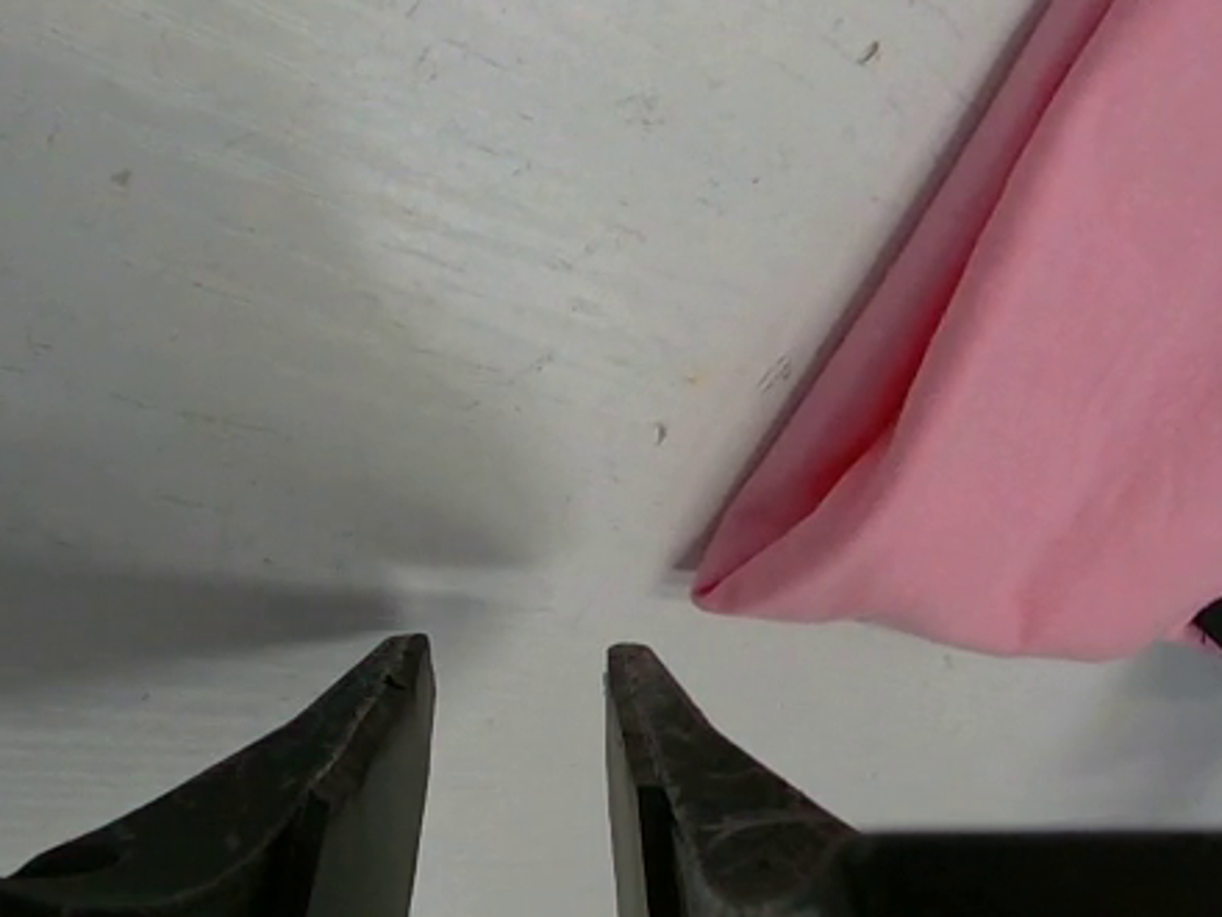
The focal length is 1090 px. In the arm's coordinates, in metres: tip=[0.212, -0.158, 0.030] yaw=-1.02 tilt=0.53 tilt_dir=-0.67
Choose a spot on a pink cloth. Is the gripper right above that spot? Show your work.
Pink cloth: at (1145, 379)
Going straight down, the gripper lands at: (467, 595)
Offset right in the image ≈ 0.122 m
Offset up in the image ≈ 0.009 m
Image right, in the arm's axes = (cos(yaw), sin(yaw)) = (cos(-1.02), sin(-1.02)) = (0.523, -0.852)
Image up, in the arm's axes = (-sin(yaw), cos(yaw)) = (0.852, 0.523)
Move = offset right * image right + offset up * image up = 0.122 * (0.523, -0.852) + 0.009 * (0.852, 0.523) = (0.071, -0.099) m
Goal = tip + move = (0.212, -0.158) + (0.071, -0.099) = (0.283, -0.257) m
Distance to move = sqrt(0.071^2 + (-0.099)^2) = 0.122 m
Lined up (within 0.02 m)? 0.122 >= 0.02, so no
